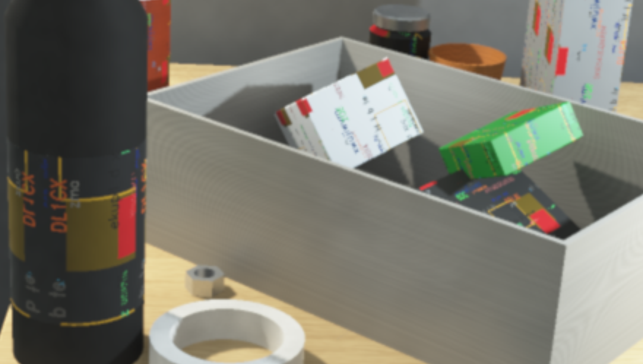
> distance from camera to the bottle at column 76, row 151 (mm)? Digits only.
838
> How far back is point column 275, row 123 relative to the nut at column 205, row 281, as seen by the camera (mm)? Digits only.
192
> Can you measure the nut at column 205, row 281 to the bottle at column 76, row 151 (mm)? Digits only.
208
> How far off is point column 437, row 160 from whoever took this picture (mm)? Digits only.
1216
